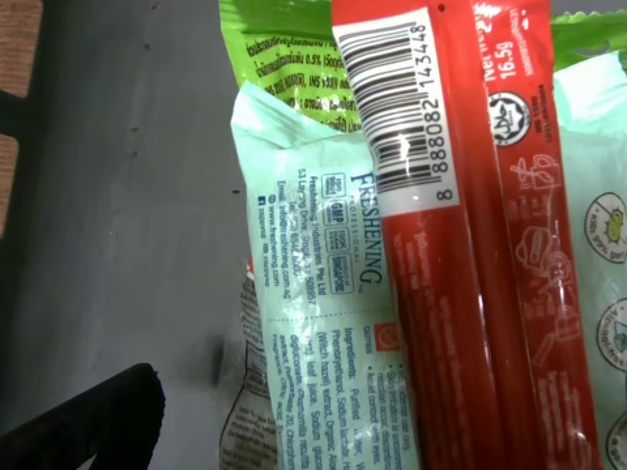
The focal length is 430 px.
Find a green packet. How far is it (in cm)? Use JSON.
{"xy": [285, 58], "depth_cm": 10.5}
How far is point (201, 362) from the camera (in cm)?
12.9
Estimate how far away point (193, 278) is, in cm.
13.0
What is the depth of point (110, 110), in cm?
13.0
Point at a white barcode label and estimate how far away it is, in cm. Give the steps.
Position in the image: (387, 46)
Edges: (363, 122), (444, 105)
Size in pixels = √((444 - 363)² + (122 - 105)²) = 83 px
Real size ≈ 1.5 cm
Distance from the camera = focal length · real size / size in pixels = 430 · 1.5 / 83 = 7.8 cm
